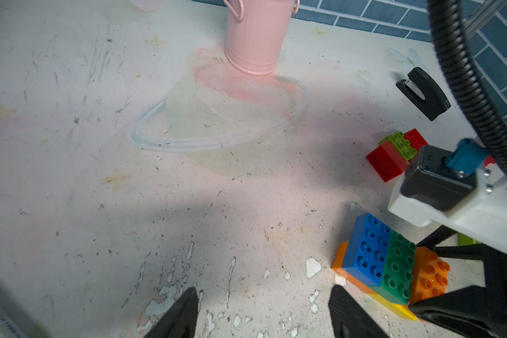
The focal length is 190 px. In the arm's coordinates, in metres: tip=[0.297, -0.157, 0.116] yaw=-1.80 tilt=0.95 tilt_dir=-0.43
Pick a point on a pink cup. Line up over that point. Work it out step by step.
Pink cup: pixel (258, 20)
Where the gripper would land: (235, 283)
Gap right in the picture ≈ 0.000 m
Gap up in the picture ≈ 0.287 m
Picture right, in the arm's axes = (cos(yaw), sin(yaw)) = (cos(-1.80), sin(-1.80)) = (-0.227, -0.974)
Picture up, in the arm's axes = (-sin(yaw), cos(yaw)) = (0.974, -0.227)
Move = gap right · picture right + gap up · picture up = 0.000 · (-0.227, -0.974) + 0.287 · (0.974, -0.227) = (0.280, -0.065) m
New position = tip + move = (0.297, -0.157) + (0.280, -0.065) = (0.577, -0.222) m
Distance to move = √(0.280² + (-0.065)²) = 0.287 m
Lined up to begin with (within 0.02 m)? 0.287 ≥ 0.02, so no
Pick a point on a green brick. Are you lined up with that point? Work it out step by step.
Green brick: pixel (393, 289)
Where the gripper would land: (235, 283)
Gap right in the picture ≈ 0.149 m
Gap up in the picture ≈ -0.005 m
Picture right, in the arm's axes = (cos(yaw), sin(yaw)) = (cos(-1.80), sin(-1.80)) = (-0.227, -0.974)
Picture up, in the arm's axes = (-sin(yaw), cos(yaw)) = (0.974, -0.227)
Move = gap right · picture right + gap up · picture up = 0.149 · (-0.227, -0.974) + (-0.005) · (0.974, -0.227) = (-0.039, -0.144) m
New position = tip + move = (0.297, -0.157) + (-0.039, -0.144) = (0.258, -0.301) m
Distance to move = √((-0.039)² + (-0.144)²) = 0.149 m
Lined up (within 0.02 m)? 0.149 ≥ 0.02, so no
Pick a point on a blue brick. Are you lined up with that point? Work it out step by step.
Blue brick: pixel (363, 264)
Where the gripper would land: (235, 283)
Gap right in the picture ≈ 0.122 m
Gap up in the picture ≈ 0.015 m
Picture right, in the arm's axes = (cos(yaw), sin(yaw)) = (cos(-1.80), sin(-1.80)) = (-0.227, -0.974)
Picture up, in the arm's axes = (-sin(yaw), cos(yaw)) = (0.974, -0.227)
Move = gap right · picture right + gap up · picture up = 0.122 · (-0.227, -0.974) + 0.015 · (0.974, -0.227) = (-0.013, -0.122) m
New position = tip + move = (0.297, -0.157) + (-0.013, -0.122) = (0.284, -0.279) m
Distance to move = √((-0.013)² + (-0.122)²) = 0.123 m
Lined up (within 0.02 m)? 0.123 ≥ 0.02, so no
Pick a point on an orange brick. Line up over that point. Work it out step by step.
Orange brick: pixel (431, 269)
Where the gripper would land: (235, 283)
Gap right in the picture ≈ 0.189 m
Gap up in the picture ≈ 0.011 m
Picture right, in the arm's axes = (cos(yaw), sin(yaw)) = (cos(-1.80), sin(-1.80)) = (-0.227, -0.974)
Picture up, in the arm's axes = (-sin(yaw), cos(yaw)) = (0.974, -0.227)
Move = gap right · picture right + gap up · picture up = 0.189 · (-0.227, -0.974) + 0.011 · (0.974, -0.227) = (-0.032, -0.187) m
New position = tip + move = (0.297, -0.157) + (-0.032, -0.187) = (0.265, -0.344) m
Distance to move = √((-0.032)² + (-0.187)²) = 0.190 m
Lined up to begin with (within 0.02 m)? 0.190 ≥ 0.02, so no
